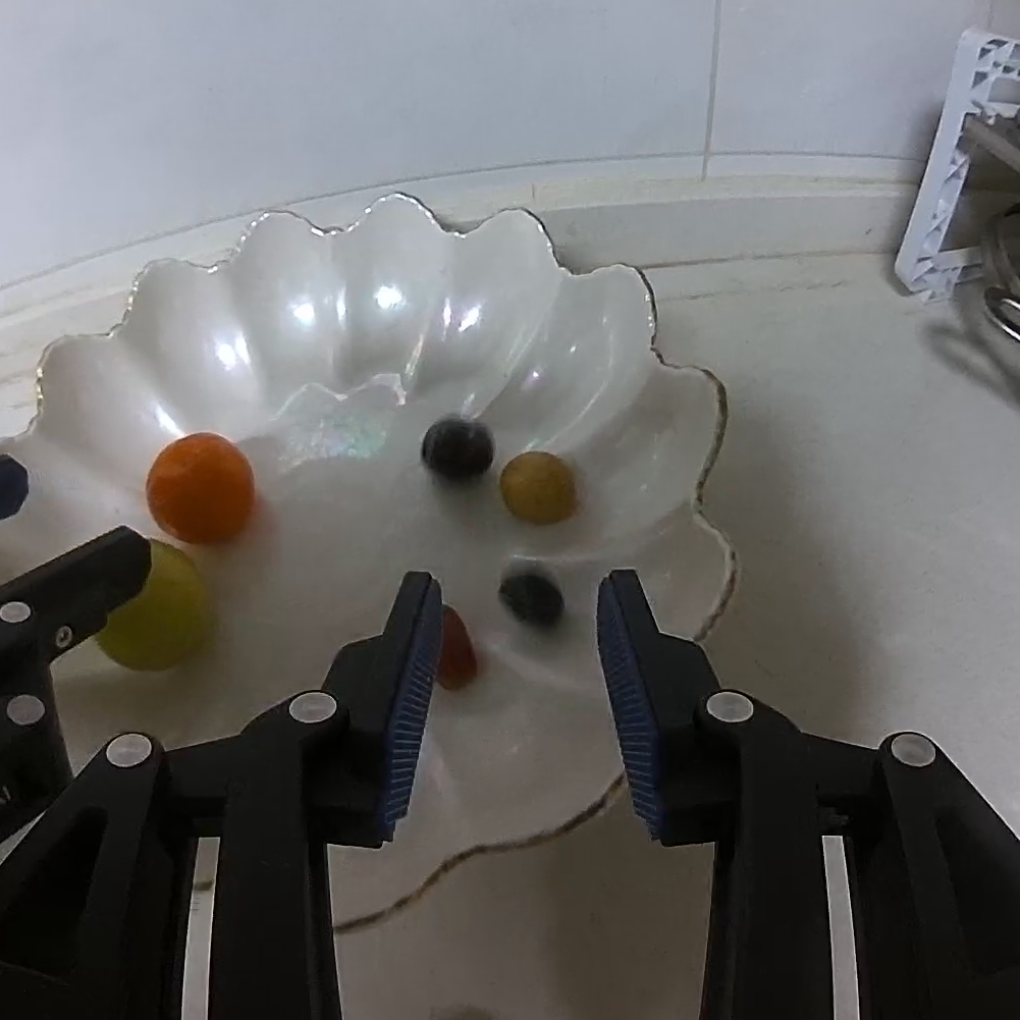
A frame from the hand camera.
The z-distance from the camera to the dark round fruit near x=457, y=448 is twenty-four centimetres.
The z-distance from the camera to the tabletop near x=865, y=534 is twenty-three centimetres.
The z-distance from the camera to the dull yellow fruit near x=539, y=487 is twenty-two centimetres.
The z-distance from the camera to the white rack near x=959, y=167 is twenty-four centimetres.
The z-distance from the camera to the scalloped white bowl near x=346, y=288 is twenty-eight centimetres.
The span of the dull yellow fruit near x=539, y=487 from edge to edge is three centimetres.
